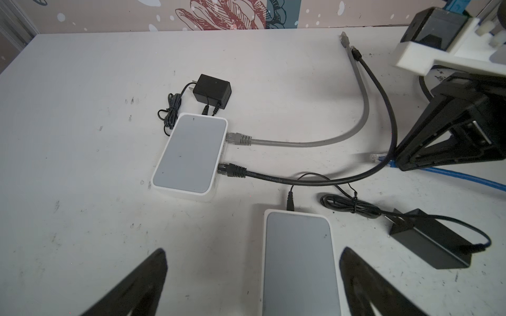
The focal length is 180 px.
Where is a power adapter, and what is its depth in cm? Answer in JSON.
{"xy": [211, 90], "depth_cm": 27.0}
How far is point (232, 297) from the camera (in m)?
0.166
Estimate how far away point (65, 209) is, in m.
0.199
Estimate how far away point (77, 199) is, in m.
0.205
